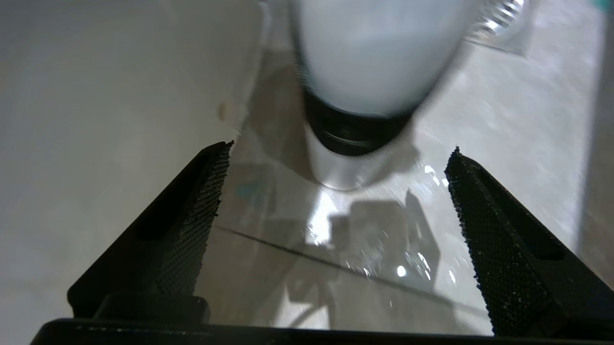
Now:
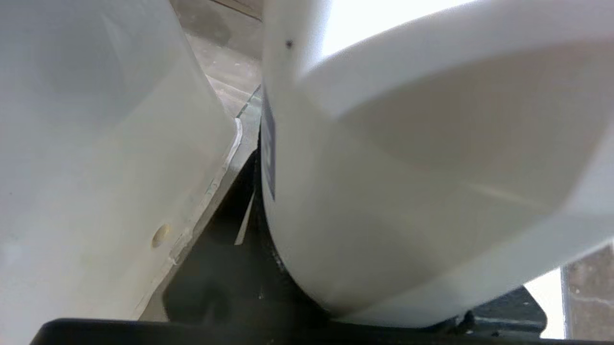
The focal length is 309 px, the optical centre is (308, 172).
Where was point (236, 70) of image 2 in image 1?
out of view
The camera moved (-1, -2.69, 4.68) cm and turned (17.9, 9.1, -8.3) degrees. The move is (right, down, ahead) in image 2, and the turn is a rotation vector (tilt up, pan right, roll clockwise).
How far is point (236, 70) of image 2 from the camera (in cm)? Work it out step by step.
In image 1: out of view, so can't triangulate
Estimated depth: about 38.3 cm
